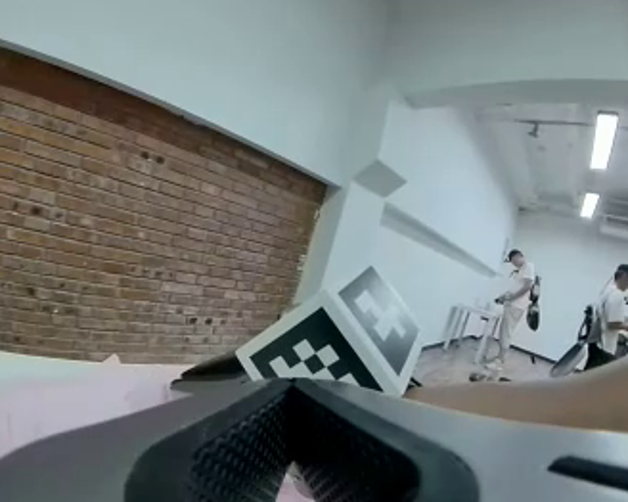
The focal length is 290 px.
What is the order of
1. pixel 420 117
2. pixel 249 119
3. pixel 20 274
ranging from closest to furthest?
1. pixel 20 274
2. pixel 249 119
3. pixel 420 117

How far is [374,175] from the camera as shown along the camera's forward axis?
180.0 centimetres

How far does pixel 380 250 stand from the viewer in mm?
2525

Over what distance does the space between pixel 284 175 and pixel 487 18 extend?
5.275 feet

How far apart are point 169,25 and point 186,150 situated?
56.8cm

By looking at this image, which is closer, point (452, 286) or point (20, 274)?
point (20, 274)

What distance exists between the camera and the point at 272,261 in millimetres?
1746

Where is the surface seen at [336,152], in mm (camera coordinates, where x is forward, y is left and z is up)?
(1732, -142, 610)

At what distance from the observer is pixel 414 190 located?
2481 mm

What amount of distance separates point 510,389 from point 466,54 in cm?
196.2

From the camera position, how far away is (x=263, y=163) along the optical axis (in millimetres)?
1549

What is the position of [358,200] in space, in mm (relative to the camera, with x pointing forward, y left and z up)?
(1874, -297, 332)

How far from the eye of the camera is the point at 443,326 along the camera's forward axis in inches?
162.75

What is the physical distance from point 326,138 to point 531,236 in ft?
18.667

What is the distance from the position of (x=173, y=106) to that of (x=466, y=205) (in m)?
3.416

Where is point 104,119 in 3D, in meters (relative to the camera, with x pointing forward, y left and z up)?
(0.960, 0.870, 0.551)

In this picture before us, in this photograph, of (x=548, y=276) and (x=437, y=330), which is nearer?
(x=437, y=330)

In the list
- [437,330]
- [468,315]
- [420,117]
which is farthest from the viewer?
[468,315]

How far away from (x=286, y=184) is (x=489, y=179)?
359.4cm

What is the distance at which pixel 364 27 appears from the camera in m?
1.665

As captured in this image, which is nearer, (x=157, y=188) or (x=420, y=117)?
(x=157, y=188)

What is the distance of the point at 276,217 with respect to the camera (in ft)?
5.556

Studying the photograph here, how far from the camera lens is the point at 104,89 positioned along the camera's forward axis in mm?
922
